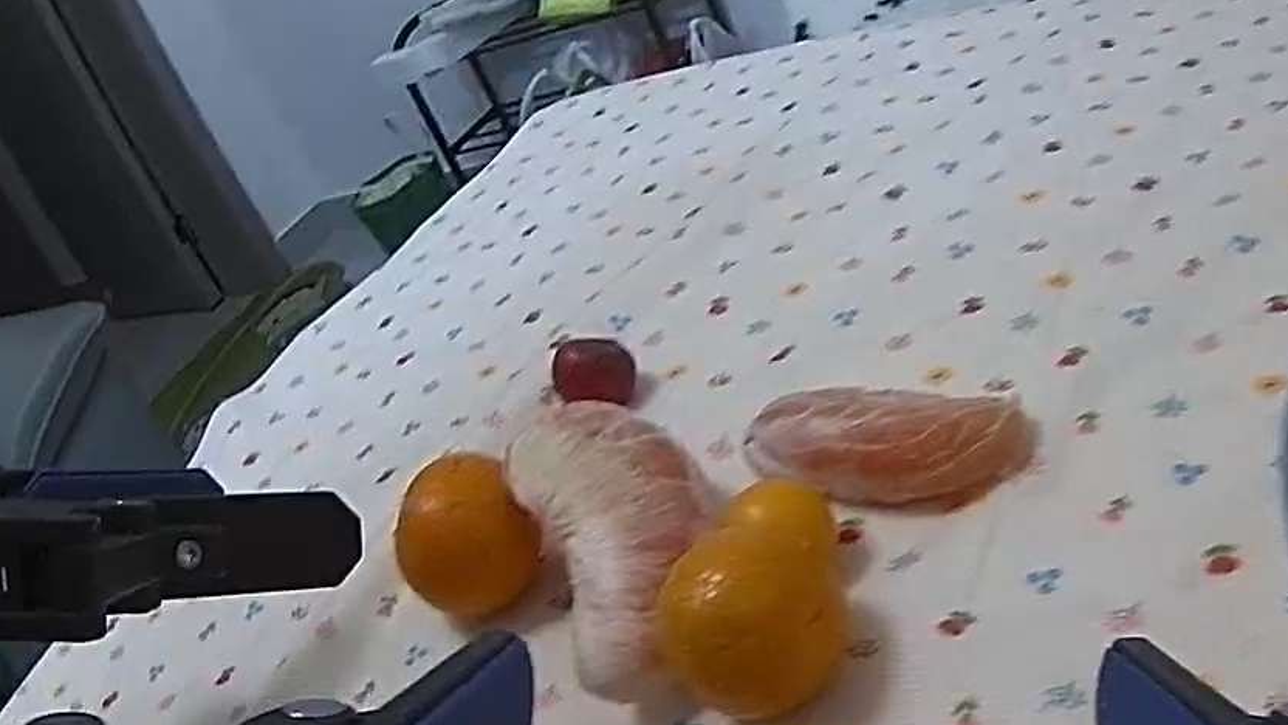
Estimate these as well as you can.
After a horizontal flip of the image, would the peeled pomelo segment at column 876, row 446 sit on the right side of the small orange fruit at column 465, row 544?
no
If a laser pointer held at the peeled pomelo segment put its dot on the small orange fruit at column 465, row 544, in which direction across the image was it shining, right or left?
left
